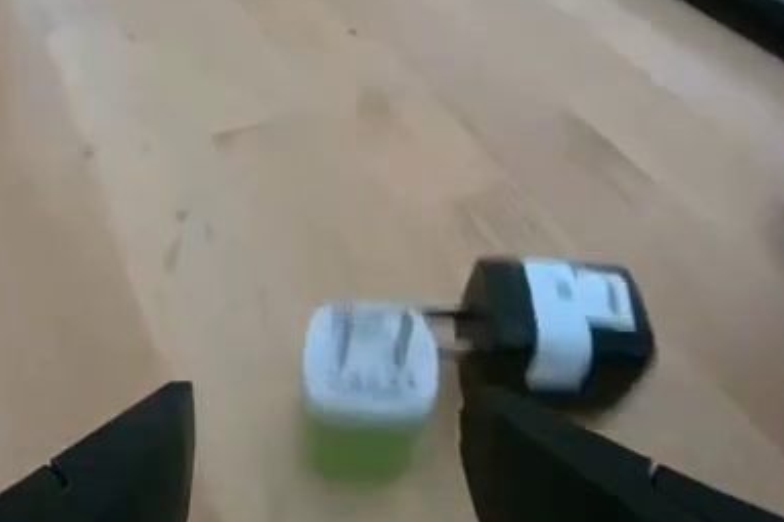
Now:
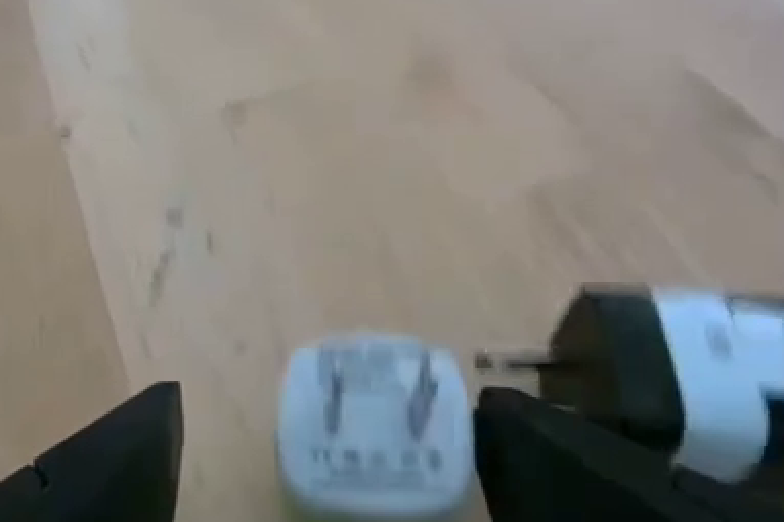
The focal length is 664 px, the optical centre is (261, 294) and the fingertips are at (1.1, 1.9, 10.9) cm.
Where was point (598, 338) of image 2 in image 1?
[486, 293]
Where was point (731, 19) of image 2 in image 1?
[601, 70]
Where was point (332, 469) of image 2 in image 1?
[341, 387]
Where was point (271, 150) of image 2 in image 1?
[254, 167]
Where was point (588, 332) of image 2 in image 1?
[480, 289]
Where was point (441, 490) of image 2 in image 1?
[418, 398]
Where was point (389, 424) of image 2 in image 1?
[381, 358]
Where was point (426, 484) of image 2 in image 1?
[407, 395]
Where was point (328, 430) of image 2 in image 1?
[339, 363]
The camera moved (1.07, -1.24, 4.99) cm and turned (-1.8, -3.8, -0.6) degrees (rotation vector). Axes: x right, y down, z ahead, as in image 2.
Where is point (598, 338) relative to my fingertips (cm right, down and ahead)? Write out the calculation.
In image 1: (486, 293)
Lens distortion: small
With the camera's turn undone = (486, 293) rotated by (1.8, 3.8, 0.6) degrees = (537, 274)
Disparity in y = 274 - 338 = -64 px
Pixels from centre = 274 - 294 = -20 px
Depth = (focal length * move down - pixels from centre * move ahead) / disparity = (664 * (-1.24) - (-20) * 4.99) / (-64) = (-823.36 - (-99.8)) / (-64) = -723.56 / (-64) = 11.3 cm
Right of the camera = (x - centre x) * depth / focal length = (598 - 261) * 11.3 / 664 = 5.7 cm
Down from the camera = (y - centre y) * depth / focal length = (338 - 294) * 11.3 / 664 = 0.7 cm
From the fingertips = (right, down, depth) - fingertips = (5.7, 0.7, 11.3) - (1.1, 1.9, 10.9) = (4.6, -1.2, 0.4) cm
Between the fingers? maybe
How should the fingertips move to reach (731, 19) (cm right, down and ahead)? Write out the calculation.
In image 1: (601, 70)
Lens distortion: small
With the camera's turn undone = (601, 70) rotated by (1.8, 3.8, 0.6) degrees = (666, 41)
Disparity in x = 666 - 731 = -65 px
Pixels from centre = 666 - 261 = 405 px
Depth = (focal length * move right - pixels from centre * move ahead) / disparity = (664 * 1.07 - 405 * 4.99) / (-65) = (710.48 - 2020.95) / (-65) = -1310.47 / (-65) = 20.2 cm
Right of the camera: about 14.5 cm
Down from the camera: about -8.5 cm
From the fingertips = (right, down, depth) - fingertips = (14.5, -8.5, 20.2) - (1.1, 1.9, 10.9) = (13.4, -10.4, 9.3) cm
Between the fingers? no
